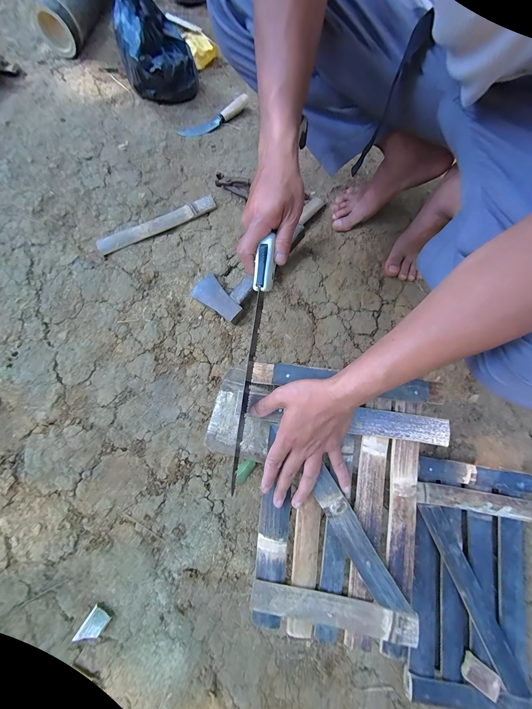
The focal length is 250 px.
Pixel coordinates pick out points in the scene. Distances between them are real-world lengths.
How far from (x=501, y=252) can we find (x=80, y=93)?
1.017 m

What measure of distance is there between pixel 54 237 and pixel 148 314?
0.930 ft

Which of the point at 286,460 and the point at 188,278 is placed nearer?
the point at 286,460

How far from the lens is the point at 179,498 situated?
0.452m

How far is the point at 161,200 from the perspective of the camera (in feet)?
1.942

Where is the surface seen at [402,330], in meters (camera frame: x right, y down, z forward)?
(0.136, -0.023, 0.251)

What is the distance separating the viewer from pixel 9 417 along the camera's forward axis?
48.1 centimetres

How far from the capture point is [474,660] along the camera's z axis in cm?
38.9

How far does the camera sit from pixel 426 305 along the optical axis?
24.1cm

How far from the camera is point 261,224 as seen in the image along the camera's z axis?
31.7cm

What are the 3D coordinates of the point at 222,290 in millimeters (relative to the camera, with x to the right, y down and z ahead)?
(-90, -133, 522)

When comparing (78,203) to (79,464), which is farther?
(78,203)

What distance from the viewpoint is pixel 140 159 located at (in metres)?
0.619

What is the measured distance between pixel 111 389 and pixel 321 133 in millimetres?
635

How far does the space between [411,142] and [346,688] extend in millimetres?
920

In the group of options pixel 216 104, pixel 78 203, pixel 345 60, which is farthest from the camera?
pixel 216 104

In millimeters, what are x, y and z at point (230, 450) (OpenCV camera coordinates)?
(-53, 143, 374)

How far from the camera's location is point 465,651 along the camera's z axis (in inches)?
15.61

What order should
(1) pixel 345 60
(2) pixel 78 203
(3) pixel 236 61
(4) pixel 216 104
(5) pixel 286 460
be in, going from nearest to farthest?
(5) pixel 286 460, (1) pixel 345 60, (3) pixel 236 61, (2) pixel 78 203, (4) pixel 216 104

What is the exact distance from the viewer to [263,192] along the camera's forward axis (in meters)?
0.316

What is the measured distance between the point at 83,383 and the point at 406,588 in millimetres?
614

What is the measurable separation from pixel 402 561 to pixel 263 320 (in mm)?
433

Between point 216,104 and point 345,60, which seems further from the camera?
point 216,104
